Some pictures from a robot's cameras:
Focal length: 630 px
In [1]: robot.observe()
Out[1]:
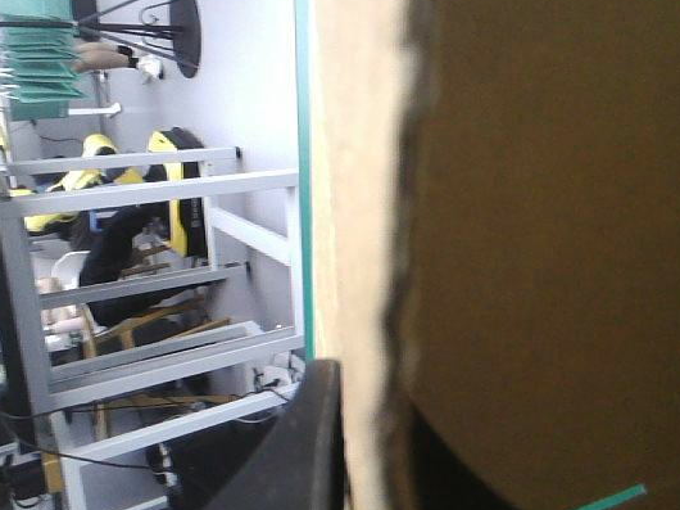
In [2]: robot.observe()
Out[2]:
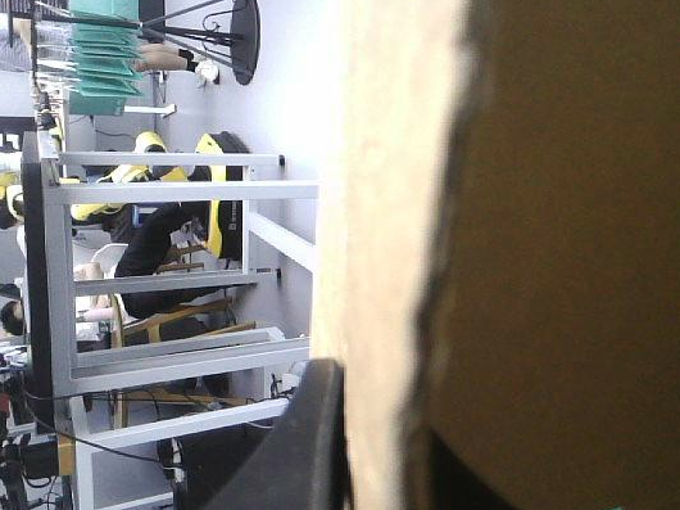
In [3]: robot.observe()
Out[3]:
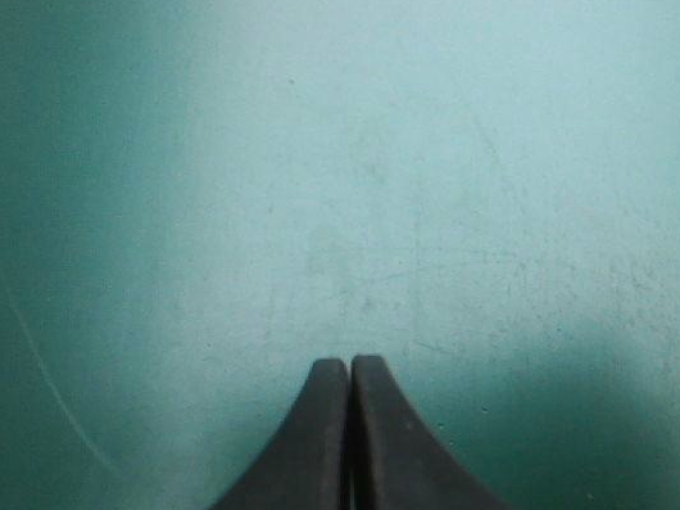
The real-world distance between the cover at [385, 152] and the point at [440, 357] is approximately 0.4 ft.
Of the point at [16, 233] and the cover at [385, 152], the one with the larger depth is the cover at [385, 152].
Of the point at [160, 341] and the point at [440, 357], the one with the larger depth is the point at [440, 357].
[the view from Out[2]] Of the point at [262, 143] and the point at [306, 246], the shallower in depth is the point at [306, 246].
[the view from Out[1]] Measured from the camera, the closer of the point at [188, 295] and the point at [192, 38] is the point at [192, 38].
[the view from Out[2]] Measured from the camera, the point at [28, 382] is 5.9 ft away.
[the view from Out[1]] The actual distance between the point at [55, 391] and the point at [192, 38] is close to 6.4 ft.
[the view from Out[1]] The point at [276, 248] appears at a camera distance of 7.5 ft.
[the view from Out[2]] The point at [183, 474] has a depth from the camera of 6.8 ft.
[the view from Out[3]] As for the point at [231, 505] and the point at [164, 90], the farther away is the point at [164, 90].
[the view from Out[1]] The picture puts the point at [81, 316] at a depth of 11.8 ft.
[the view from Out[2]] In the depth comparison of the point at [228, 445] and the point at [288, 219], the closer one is the point at [228, 445].
